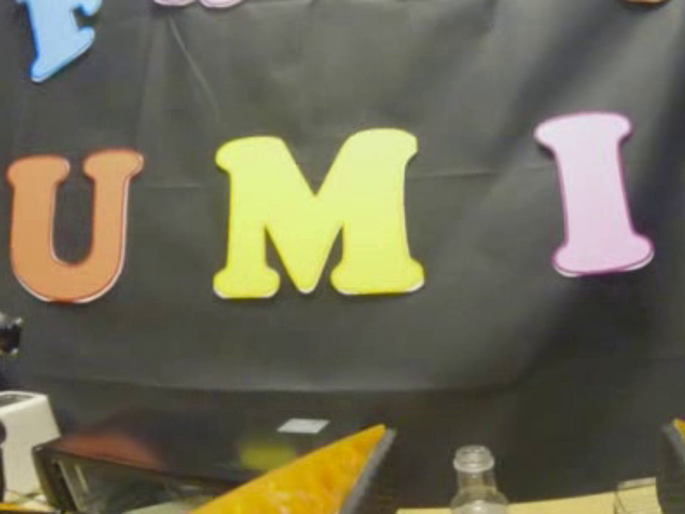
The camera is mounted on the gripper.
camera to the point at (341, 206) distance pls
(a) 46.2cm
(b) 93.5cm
b
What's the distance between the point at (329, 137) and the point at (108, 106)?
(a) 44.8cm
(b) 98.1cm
a
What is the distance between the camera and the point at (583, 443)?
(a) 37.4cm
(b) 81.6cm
b
